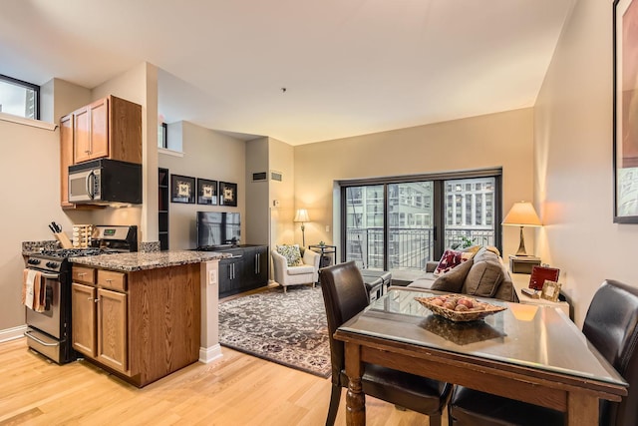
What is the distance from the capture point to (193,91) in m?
3.82

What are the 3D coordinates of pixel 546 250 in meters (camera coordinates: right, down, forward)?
(2.44, 0.41, 3.22)

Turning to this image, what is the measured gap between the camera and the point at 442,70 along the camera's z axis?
329cm

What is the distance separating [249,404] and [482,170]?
457cm

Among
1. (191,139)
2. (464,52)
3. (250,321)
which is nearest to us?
(464,52)

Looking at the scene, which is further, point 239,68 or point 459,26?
point 239,68

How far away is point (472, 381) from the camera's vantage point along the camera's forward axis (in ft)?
3.56

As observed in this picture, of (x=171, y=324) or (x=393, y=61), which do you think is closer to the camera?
(x=171, y=324)

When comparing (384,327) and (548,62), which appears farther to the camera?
(548,62)

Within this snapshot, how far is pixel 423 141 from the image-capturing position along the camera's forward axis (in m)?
5.14

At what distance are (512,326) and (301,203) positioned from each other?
5.31m

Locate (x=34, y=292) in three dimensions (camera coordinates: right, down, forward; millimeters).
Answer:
(-2530, 709, 2678)

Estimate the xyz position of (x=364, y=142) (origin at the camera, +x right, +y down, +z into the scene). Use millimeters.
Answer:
(861, -1344, 5719)

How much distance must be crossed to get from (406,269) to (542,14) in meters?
4.17

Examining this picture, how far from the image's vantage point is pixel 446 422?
1.92 metres

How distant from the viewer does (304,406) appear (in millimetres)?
2051

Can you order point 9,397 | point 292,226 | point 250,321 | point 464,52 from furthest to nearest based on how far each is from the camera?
point 292,226 > point 250,321 > point 464,52 > point 9,397

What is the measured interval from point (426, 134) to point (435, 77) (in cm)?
175

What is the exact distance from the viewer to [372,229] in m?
5.99

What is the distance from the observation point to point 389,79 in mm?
3494

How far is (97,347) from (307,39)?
3153 mm

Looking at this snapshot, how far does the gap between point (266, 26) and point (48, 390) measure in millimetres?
3288

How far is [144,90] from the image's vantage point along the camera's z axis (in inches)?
124
